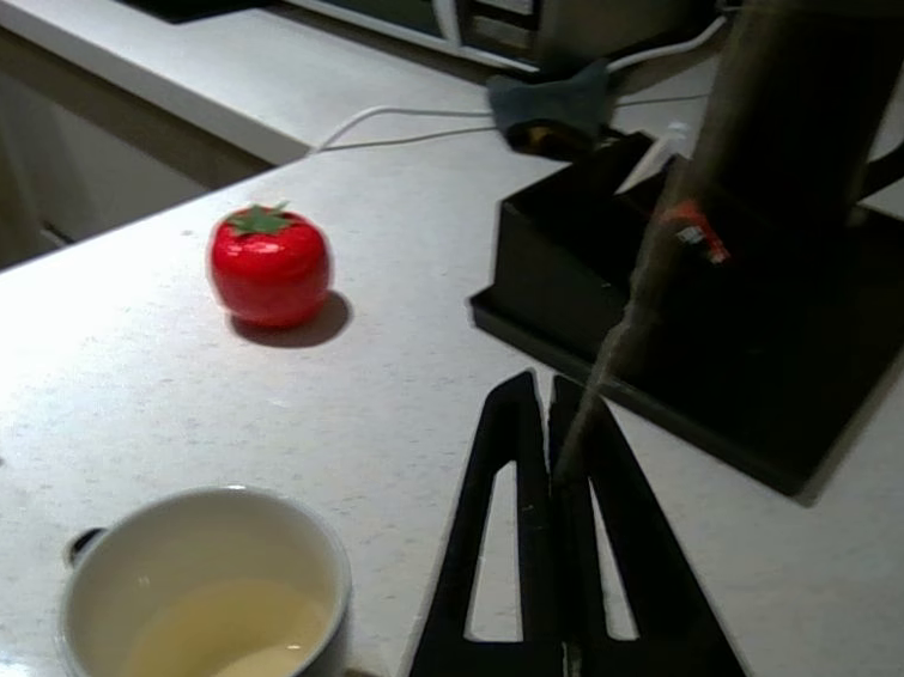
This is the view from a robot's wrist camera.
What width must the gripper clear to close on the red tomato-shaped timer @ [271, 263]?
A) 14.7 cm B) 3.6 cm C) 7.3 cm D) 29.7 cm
C)
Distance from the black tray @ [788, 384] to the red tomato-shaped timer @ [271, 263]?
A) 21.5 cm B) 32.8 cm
B)
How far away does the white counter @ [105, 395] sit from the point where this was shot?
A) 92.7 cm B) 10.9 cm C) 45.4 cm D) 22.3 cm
C)
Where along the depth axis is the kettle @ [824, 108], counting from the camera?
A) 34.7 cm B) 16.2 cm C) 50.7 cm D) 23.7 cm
C)
